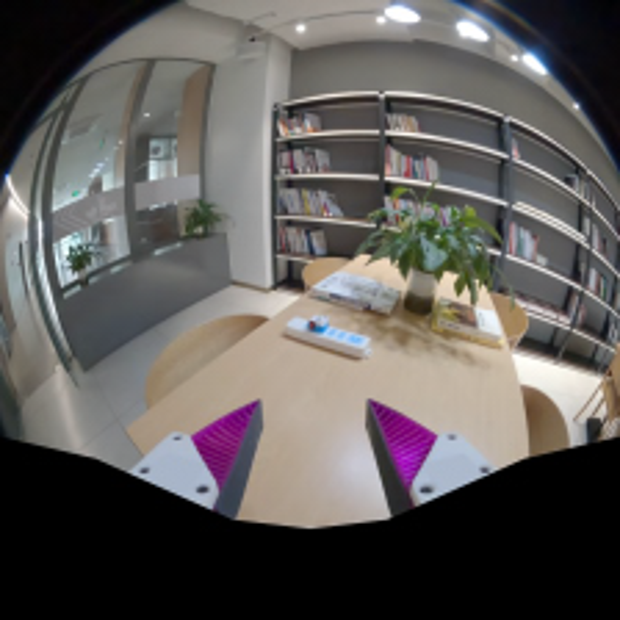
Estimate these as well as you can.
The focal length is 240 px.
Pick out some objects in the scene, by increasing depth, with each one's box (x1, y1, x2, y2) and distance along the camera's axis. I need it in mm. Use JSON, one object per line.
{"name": "white power strip", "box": [285, 318, 371, 357], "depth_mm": 510}
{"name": "green potted plant", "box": [357, 183, 501, 316], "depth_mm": 553}
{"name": "book", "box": [432, 299, 504, 349], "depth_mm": 583}
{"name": "wooden chair", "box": [144, 316, 268, 407], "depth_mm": 613}
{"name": "book", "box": [310, 271, 401, 316], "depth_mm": 765}
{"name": "wooden chair", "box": [302, 257, 349, 291], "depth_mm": 1188}
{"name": "book", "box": [304, 113, 321, 133], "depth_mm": 1781}
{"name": "book", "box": [288, 116, 304, 136], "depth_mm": 1847}
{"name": "book", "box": [316, 149, 332, 172], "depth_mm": 1959}
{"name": "book", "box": [293, 149, 307, 174], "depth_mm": 2001}
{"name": "book", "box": [277, 149, 293, 174], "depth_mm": 2078}
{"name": "green potted plant", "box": [185, 199, 224, 238], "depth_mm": 2281}

